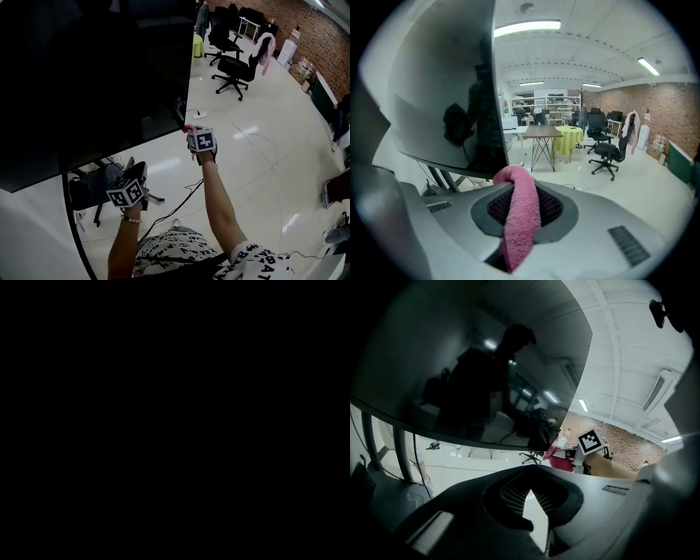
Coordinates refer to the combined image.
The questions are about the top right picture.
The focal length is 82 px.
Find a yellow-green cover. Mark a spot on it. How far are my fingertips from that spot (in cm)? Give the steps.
Where the fingertips would meet: pixel (520, 178), depth ≈ 10.7 cm
Yellow-green cover: pixel (569, 137), depth ≈ 142.7 cm
Forward = object depth − fingertip depth = 142.7 − 10.7 = 132.0 cm
Right of the fingertips ≈ 80.6 cm
Down from the fingertips ≈ -8.9 cm
Total distance = √(forward² + right² + down²) = √(132.0² + 80.6² + (-8.9)²) = 154.9 cm
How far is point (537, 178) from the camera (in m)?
1.323
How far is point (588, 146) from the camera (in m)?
2.080
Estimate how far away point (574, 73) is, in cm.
276.3
